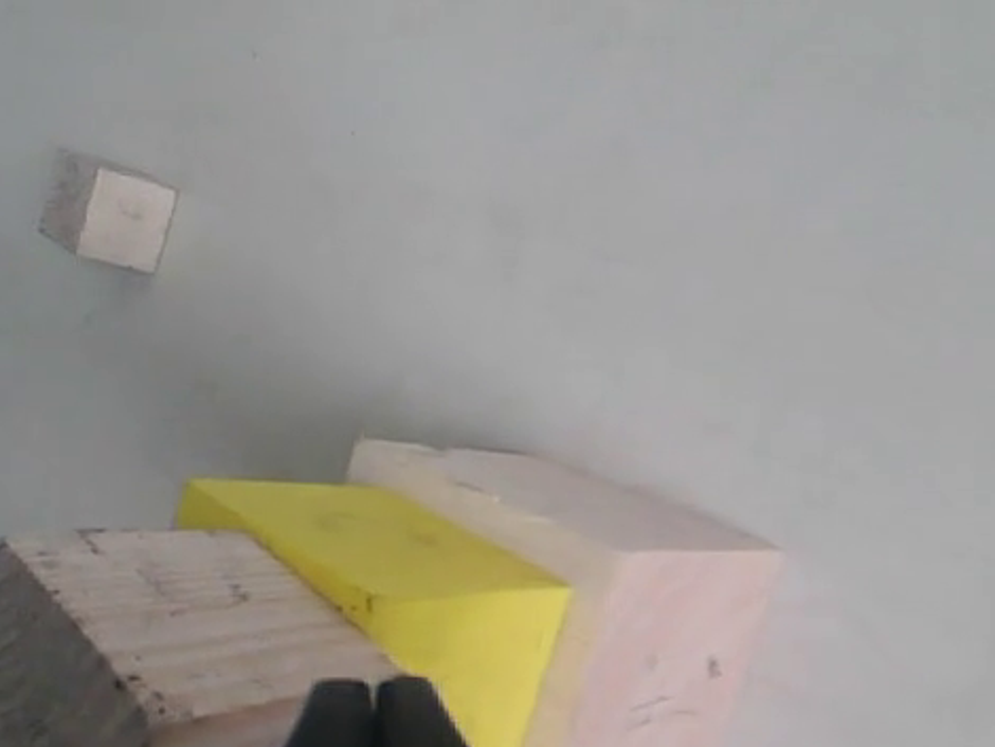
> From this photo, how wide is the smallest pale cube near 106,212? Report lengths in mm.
It measures about 54mm.
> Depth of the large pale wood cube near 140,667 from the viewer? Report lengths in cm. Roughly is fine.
About 15cm from the camera.
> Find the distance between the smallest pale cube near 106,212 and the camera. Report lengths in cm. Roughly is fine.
Looks like 46cm.
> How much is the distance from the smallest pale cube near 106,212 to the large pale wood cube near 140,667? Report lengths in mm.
I get 353mm.
